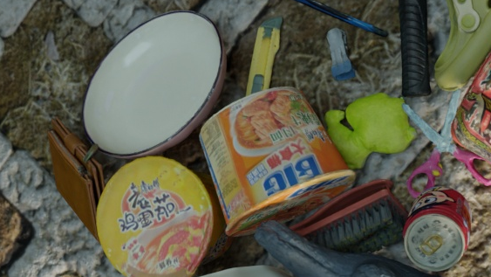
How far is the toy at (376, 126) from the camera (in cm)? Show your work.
Opposite edges: (334, 144), (406, 114)
Physical span ≈ 8.5 cm
Span in the image = √((406 - 334)² + (144 - 114)²) = 78 px
Focal length ≈ 800 px
Distance = focal length · physical span / span in the image = 800 · 8.5 / 78 = 87.2 cm
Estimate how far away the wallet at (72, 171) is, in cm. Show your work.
Opposite edges: (53, 118), (97, 239)
Physical span ≈ 14.7 cm
Span in the image = √((97 - 53)² + (239 - 118)²) = 129 px
Distance = focal length · physical span / span in the image = 800 · 14.7 / 129 = 91.2 cm
